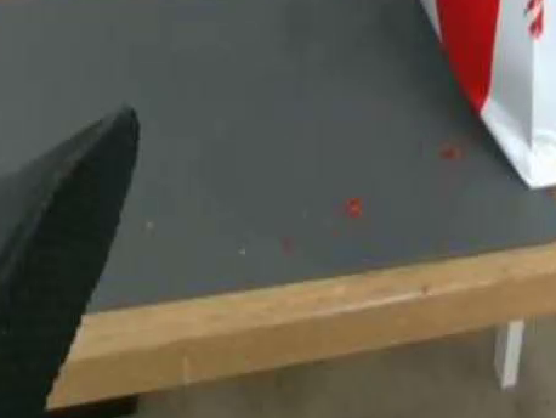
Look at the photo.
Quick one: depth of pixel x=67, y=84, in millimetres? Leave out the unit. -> 461
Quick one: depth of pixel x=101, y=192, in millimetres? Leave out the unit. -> 108
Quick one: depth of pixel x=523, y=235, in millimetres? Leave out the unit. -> 291
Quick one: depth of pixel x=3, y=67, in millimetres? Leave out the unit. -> 493
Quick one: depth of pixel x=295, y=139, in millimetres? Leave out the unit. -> 377
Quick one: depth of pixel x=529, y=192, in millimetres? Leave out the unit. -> 311
